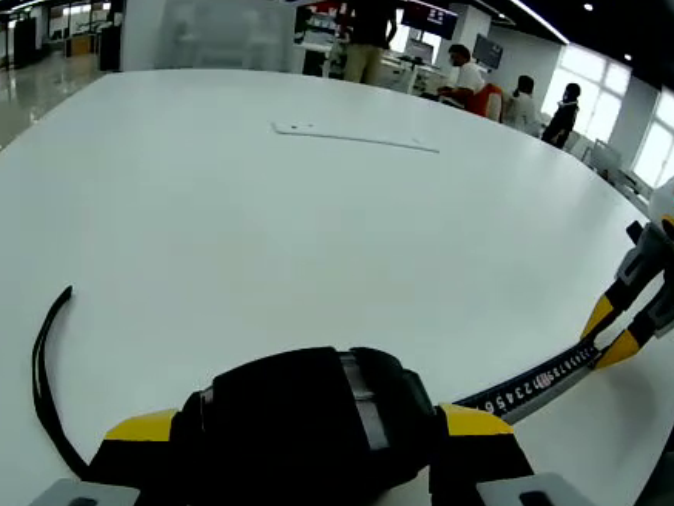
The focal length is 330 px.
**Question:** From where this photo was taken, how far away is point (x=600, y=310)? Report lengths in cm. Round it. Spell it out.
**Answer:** Twenty-three centimetres.

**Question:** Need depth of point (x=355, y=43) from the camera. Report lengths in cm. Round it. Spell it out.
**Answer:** Two hundred seventy-three centimetres.

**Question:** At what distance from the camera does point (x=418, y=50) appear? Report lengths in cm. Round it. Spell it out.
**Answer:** Three hundred eighty-four centimetres.

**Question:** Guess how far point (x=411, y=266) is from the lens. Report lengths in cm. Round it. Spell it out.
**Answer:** Twenty-six centimetres.

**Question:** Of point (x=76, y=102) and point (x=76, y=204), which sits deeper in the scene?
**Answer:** Point (x=76, y=102).

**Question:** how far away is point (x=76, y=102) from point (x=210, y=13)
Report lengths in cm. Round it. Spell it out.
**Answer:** Sixty-six centimetres.

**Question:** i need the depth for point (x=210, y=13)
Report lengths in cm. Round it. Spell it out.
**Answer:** Eighty-four centimetres.

